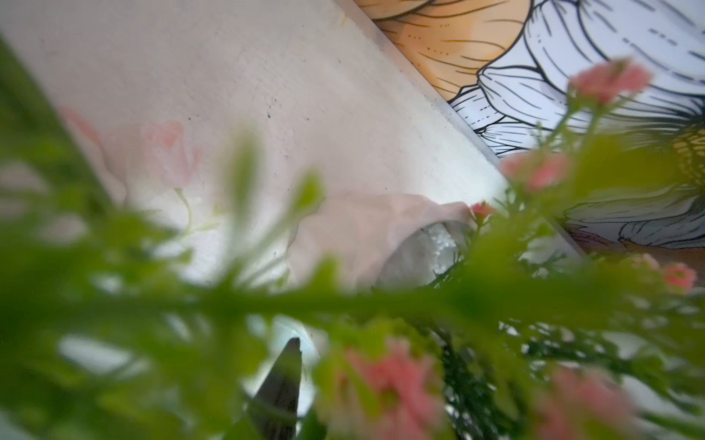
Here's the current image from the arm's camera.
As seen in the photo, which lies farther from the camera: point (540, 108) or point (514, 36)?
[A] point (514, 36)
[B] point (540, 108)
B
As seen in the photo, which lies farther from the camera: point (198, 69) or point (556, 39)?
[A] point (556, 39)
[B] point (198, 69)
A
Tell me the distance from the camera to point (292, 202).
[A] 0.08 meters
[B] 0.03 meters
[C] 0.15 meters
[D] 0.05 meters
C
From the camera's point of view, is point (308, 160) more than 0.4 meters away?
[A] Yes
[B] No
B
At what distance from the camera does point (242, 256) appear?
[A] 0.08 meters
[B] 0.02 meters
[C] 0.04 meters
[D] 0.14 meters
D
